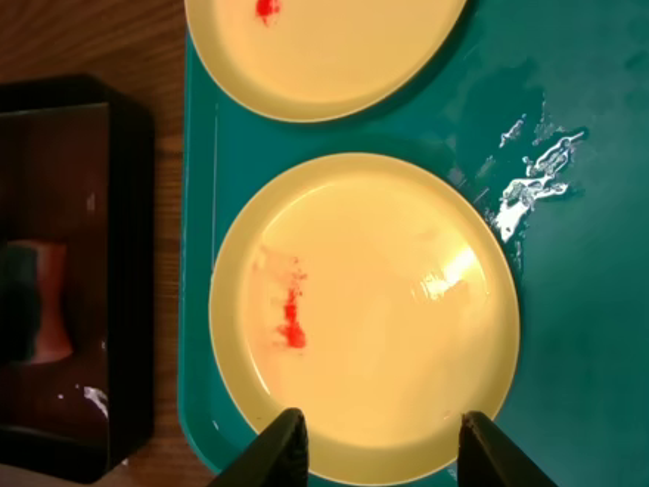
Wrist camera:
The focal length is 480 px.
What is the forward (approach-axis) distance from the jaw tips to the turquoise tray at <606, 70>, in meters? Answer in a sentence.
The axial distance from the jaws to the turquoise tray at <606, 70> is 0.189 m.
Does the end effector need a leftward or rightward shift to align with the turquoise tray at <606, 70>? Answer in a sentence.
To line up with the turquoise tray at <606, 70>, the gripper must shift right.
